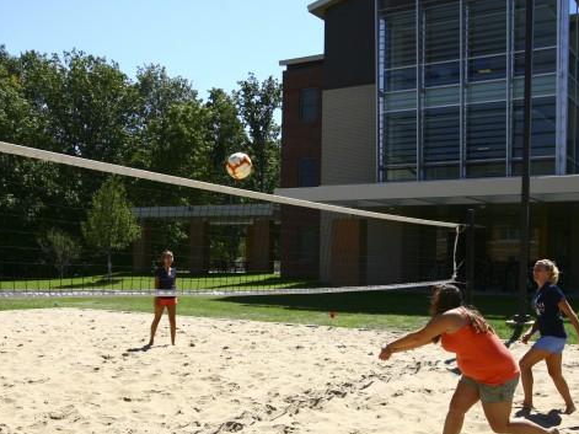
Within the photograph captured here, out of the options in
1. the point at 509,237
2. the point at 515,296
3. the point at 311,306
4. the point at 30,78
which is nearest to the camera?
the point at 311,306

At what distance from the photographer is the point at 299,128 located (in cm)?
3058

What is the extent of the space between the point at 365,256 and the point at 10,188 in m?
21.1

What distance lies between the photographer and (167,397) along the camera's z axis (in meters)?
6.10

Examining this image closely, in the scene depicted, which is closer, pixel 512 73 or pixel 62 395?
pixel 62 395

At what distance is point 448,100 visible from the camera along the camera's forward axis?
879 inches

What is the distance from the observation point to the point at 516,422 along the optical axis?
4480 mm

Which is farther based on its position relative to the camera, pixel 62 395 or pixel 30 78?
pixel 30 78

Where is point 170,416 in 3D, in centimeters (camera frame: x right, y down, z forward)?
(-104, 173, 548)

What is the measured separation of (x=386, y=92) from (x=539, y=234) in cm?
735

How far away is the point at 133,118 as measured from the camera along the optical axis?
2032 inches

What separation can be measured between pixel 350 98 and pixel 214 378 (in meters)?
20.3

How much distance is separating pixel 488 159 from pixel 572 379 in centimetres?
1513

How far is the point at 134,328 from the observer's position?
1107cm

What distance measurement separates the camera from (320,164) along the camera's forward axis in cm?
2986

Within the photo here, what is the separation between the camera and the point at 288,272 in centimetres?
2605

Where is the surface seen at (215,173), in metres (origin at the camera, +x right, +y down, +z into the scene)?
(-5.61, -3.15, 49.52)

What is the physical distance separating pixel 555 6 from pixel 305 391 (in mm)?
18285

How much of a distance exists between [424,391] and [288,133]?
24791 mm

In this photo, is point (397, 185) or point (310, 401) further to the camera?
point (397, 185)

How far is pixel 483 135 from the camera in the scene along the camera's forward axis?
21.8 meters

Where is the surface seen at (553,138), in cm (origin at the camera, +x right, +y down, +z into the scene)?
(788, -229, 2042)

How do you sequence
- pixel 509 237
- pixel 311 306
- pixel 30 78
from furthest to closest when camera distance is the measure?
pixel 30 78 > pixel 509 237 > pixel 311 306
